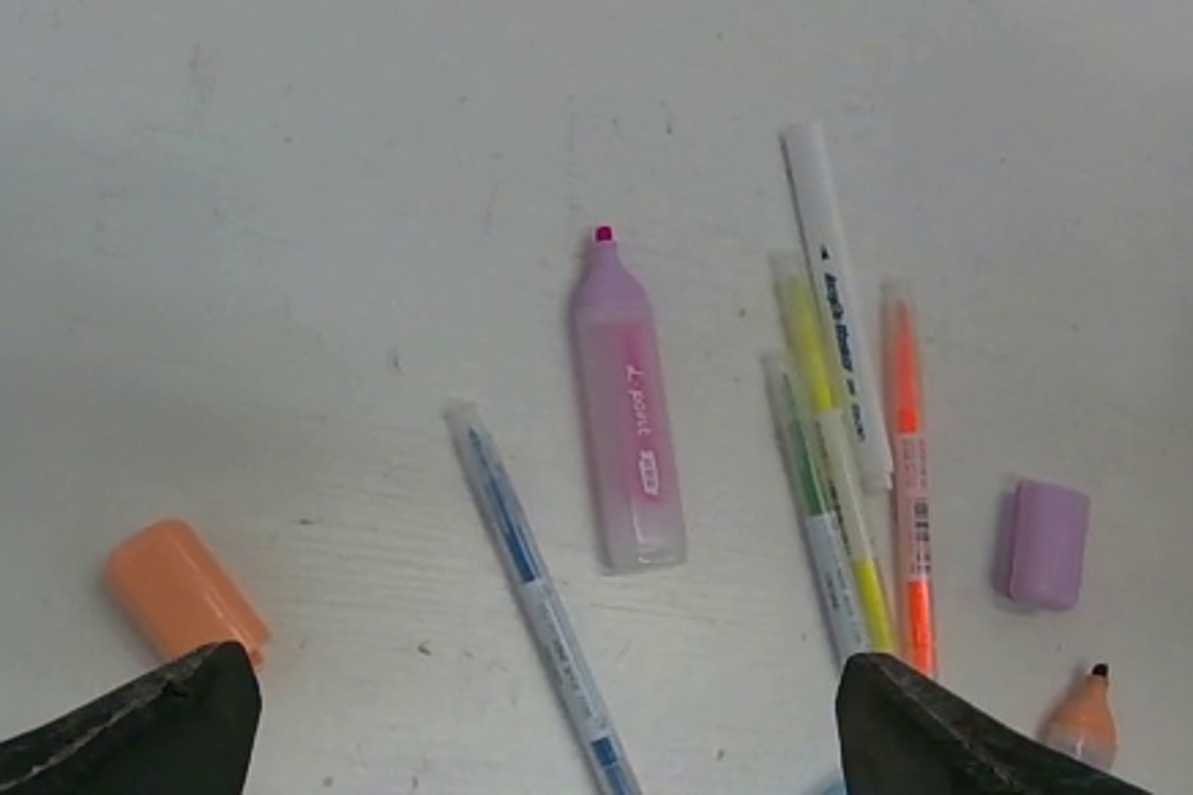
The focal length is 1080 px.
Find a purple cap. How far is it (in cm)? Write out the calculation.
Location: (1046, 550)
Opposite edges: (1040, 606), (1053, 484)
Size in pixels = sqrt((1053 - 1040)**2 + (606 - 484)**2) = 123 px
Physical size ~ 4.1 cm
Depth = focal length * physical size / size in pixels = 1080 * 4.1 / 123 = 36.0 cm
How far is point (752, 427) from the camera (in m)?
0.337
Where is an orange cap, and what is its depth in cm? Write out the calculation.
Location: (167, 577)
Opposite edges: (148, 636), (227, 574)
Size in pixels = sqrt((227 - 148)**2 + (636 - 574)**2) = 100 px
Physical size ~ 2.4 cm
Depth = focal length * physical size / size in pixels = 1080 * 2.4 / 100 = 25.9 cm
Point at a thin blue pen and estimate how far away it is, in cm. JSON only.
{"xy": [541, 610], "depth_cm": 30.5}
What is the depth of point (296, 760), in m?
0.282
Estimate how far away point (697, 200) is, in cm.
34.0
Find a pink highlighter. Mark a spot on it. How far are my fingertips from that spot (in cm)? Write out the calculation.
Where the fingertips would meet: at (541, 675), depth ~ 14.9 cm
Pink highlighter: at (640, 509), depth ~ 30.9 cm
Forward = object depth - fingertip depth = 30.9 - 14.9 = 16.0 cm
Right of the fingertips ~ 2.3 cm
Down from the fingertips ~ -3.0 cm
Straight-line distance = sqrt(forward**2 + right**2 + down**2) = sqrt(16.0**2 + 2.3**2 + (-3.0)**2) = 16.4 cm
